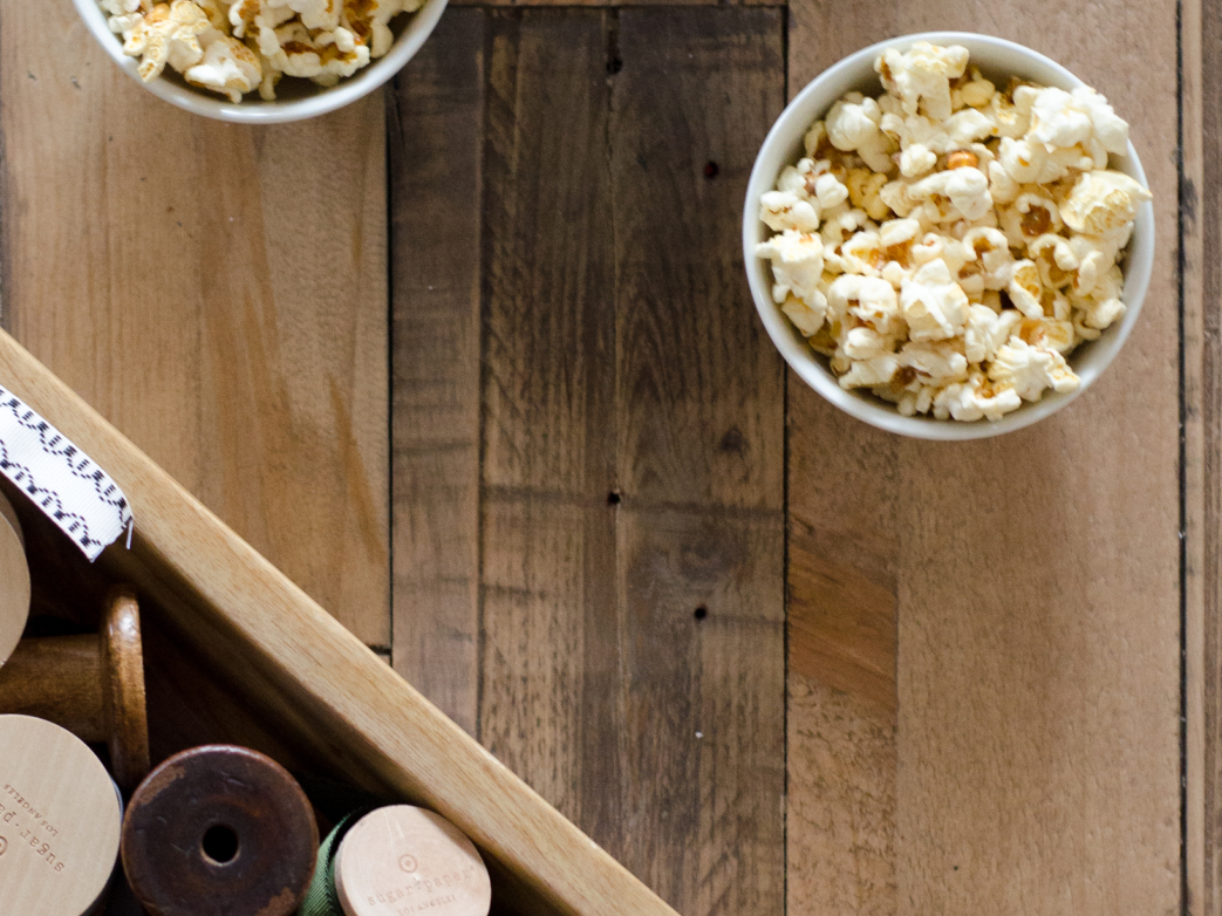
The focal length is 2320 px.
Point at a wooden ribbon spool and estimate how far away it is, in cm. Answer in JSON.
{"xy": [5, 834], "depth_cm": 60.3}
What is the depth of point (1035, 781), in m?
0.744
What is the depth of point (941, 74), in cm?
68.0
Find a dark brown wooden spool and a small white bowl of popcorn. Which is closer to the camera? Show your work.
Dark brown wooden spool: pixel (219, 843), depth ≈ 60.2 cm
Small white bowl of popcorn: pixel (948, 236), depth ≈ 67.8 cm
Comparison: 60.2 < 67.8
Closer to the camera: dark brown wooden spool
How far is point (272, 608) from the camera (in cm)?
62.0
